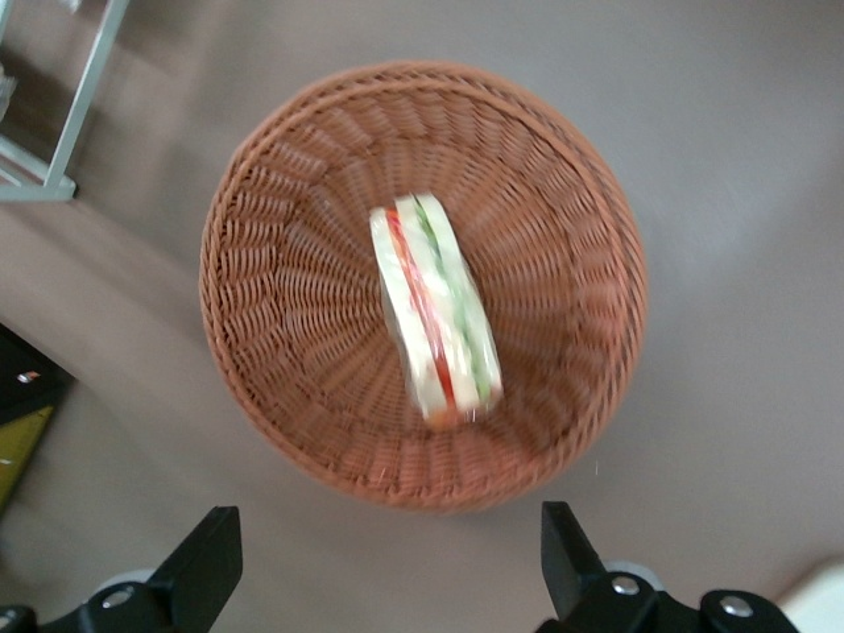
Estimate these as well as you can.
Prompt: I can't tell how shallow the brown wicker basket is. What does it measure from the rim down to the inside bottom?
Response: approximately 43 millimeters

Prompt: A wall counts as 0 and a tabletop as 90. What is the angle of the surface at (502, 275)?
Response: approximately 87 degrees

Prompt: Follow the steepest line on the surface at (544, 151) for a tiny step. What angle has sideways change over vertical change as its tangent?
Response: approximately 25 degrees

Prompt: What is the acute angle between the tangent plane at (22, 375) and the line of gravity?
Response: approximately 2 degrees

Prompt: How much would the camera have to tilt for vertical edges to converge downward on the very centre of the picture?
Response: approximately 15 degrees

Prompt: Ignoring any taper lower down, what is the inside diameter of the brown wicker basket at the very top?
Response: approximately 276 millimeters

